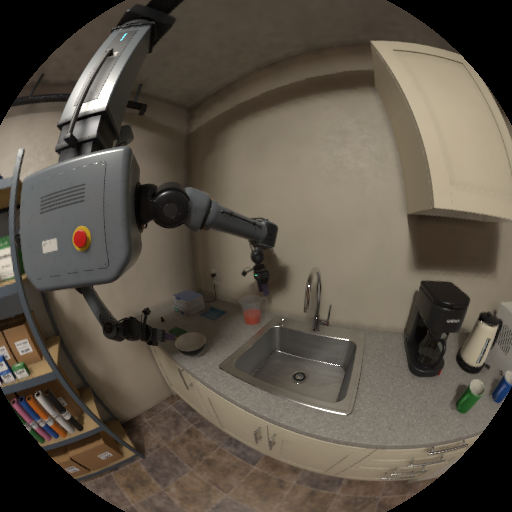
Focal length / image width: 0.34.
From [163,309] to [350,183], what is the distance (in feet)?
4.642

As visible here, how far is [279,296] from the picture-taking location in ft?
3.281

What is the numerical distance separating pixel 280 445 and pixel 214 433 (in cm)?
74.8

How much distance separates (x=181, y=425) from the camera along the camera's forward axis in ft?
2.690

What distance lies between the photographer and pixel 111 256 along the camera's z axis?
0.241 metres

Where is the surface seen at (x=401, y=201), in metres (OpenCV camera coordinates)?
(0.647, -0.243, 0.552)

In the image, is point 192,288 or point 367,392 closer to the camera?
point 367,392

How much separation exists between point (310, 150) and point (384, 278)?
727 millimetres

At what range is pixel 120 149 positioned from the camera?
21.6cm

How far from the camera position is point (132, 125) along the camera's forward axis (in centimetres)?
78.5

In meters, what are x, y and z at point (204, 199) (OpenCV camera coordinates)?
(-0.126, -0.138, 0.396)

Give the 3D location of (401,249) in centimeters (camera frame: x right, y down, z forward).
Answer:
(65.8, -2.9, 59.0)

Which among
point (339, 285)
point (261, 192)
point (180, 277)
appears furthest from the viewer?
point (180, 277)

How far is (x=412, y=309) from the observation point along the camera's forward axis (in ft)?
1.890

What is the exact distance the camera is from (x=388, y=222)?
608 millimetres

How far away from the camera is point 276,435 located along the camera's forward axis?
428mm

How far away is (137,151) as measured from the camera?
2.903 ft

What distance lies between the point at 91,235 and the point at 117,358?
3.908ft

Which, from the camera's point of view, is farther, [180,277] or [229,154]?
[180,277]

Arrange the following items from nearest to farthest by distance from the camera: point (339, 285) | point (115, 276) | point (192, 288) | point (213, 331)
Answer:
1. point (115, 276)
2. point (339, 285)
3. point (213, 331)
4. point (192, 288)

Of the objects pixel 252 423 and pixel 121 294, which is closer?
pixel 252 423

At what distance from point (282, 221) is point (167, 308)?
1015mm

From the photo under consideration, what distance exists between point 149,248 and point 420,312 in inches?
61.89
